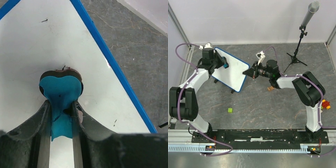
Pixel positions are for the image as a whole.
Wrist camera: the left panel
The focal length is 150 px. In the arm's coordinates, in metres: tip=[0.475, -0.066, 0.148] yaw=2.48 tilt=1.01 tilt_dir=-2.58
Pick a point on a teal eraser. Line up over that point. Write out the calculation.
Teal eraser: at (60, 85)
Going straight down, the gripper lands at: (61, 103)
Gap right in the image ≈ -0.009 m
Gap up in the image ≈ 0.017 m
Image right, in the arm's axes = (cos(yaw), sin(yaw)) = (cos(2.48), sin(2.48)) = (-0.789, 0.614)
Image up, in the arm's axes = (-sin(yaw), cos(yaw)) = (-0.614, -0.789)
Move = gap right × image right + gap up × image up = -0.009 × (-0.789, 0.614) + 0.017 × (-0.614, -0.789) = (-0.003, -0.019) m
Target = tip + move = (0.475, -0.066) + (-0.003, -0.019) = (0.472, -0.085) m
Length of the move = √((-0.003)² + (-0.019)²) = 0.019 m
Lined up before moving (within 0.02 m)? 0.019 < 0.02, so yes
